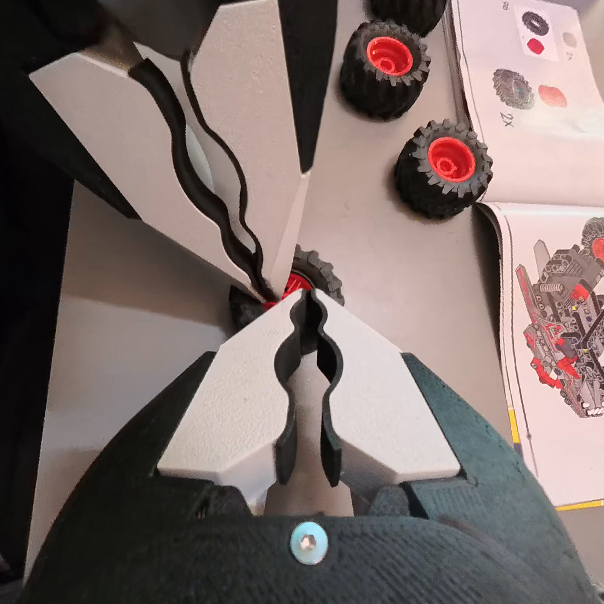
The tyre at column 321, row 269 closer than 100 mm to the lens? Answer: No
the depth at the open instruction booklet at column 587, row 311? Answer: 198 mm
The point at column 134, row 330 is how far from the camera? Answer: 164 mm
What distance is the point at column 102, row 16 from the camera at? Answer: 91 mm
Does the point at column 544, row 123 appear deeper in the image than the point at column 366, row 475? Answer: Yes
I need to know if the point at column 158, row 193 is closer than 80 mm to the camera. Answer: No
